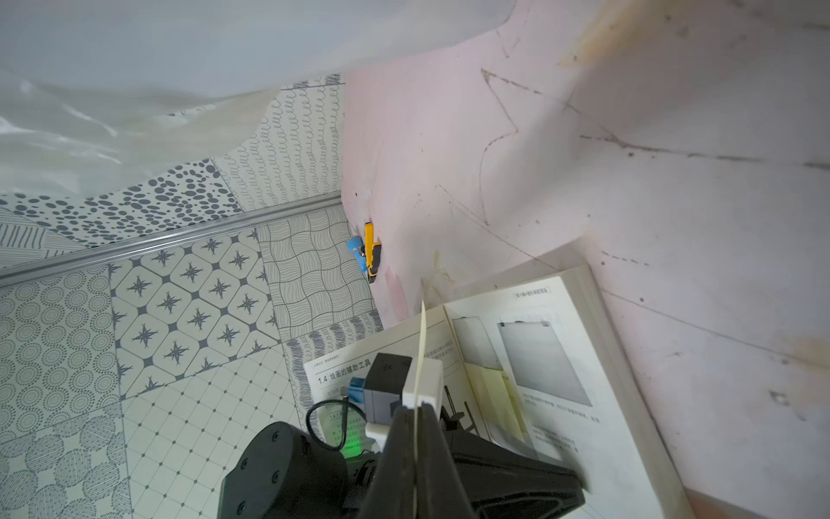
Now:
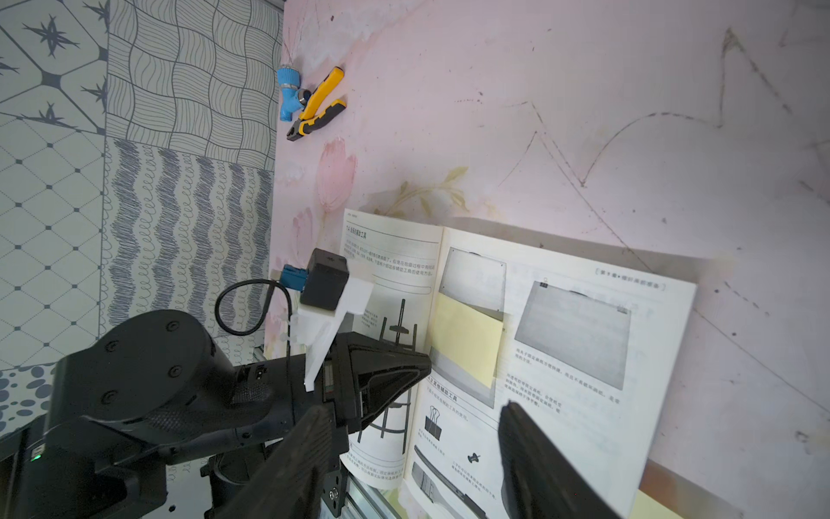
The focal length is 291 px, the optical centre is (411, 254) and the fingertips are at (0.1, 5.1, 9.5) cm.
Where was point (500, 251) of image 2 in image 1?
[472, 307]
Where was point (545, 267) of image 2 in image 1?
[495, 308]
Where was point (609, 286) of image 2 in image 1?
[527, 305]
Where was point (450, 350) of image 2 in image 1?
[493, 416]
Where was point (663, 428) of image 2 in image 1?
[670, 439]
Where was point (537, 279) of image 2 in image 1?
[497, 321]
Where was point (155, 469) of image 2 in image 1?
out of view
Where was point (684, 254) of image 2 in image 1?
[565, 242]
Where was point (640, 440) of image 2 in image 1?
[635, 462]
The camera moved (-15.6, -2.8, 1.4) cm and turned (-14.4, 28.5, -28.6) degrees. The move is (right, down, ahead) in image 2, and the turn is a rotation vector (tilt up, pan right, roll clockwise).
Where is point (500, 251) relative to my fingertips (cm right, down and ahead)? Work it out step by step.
Same point in image 1: (472, 307)
Lens distortion: small
With the camera's turn undone = (472, 307) rotated by (14.4, -28.5, 28.6) degrees = (314, 222)
Parallax in x = 314 - 500 = -186 px
Pixels from centre = 314 - 411 = -97 px
Depth = (focal length × move right - pixels from centre × move ahead) / parallax = (291 × (-15.6) - (-97) × 1.4) / (-186) = (-4539.6 - (-135.8)) / (-186) = -4403.8 / (-186) = 23.7 cm
Right of the camera = (x - centre x) × depth / focal length = (500 - 411) × 23.7 / 291 = 7.2 cm
Down from the camera = (y - centre y) × depth / focal length = (251 - 254) × 23.7 / 291 = -0.2 cm
From the fingertips = (right, down, depth) - fingertips = (7.2, -0.2, 23.7) - (0.1, 5.1, 9.5) = (7.1, -5.3, 14.2) cm
Would the fingertips close on that exact spot? no
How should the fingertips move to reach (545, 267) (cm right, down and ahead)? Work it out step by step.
Same point in image 1: (495, 308)
Lens distortion: small
With the camera's turn undone = (495, 308) rotated by (14.4, -28.5, 28.6) degrees = (335, 233)
Parallax in x = 335 - 545 = -210 px
Pixels from centre = 335 - 411 = -76 px
Depth = (focal length × move right - pixels from centre × move ahead) / parallax = (291 × (-15.6) - (-76) × 1.4) / (-210) = (-4539.6 - (-106.4)) / (-210) = -4433.2 / (-210) = 21.1 cm
Right of the camera = (x - centre x) × depth / focal length = (545 - 411) × 21.1 / 291 = 9.7 cm
Down from the camera = (y - centre y) × depth / focal length = (267 - 254) × 21.1 / 291 = 0.9 cm
From the fingertips = (right, down, depth) - fingertips = (9.7, 0.9, 21.1) - (0.1, 5.1, 9.5) = (9.6, -4.2, 11.6) cm
Would the fingertips close on that exact spot? no
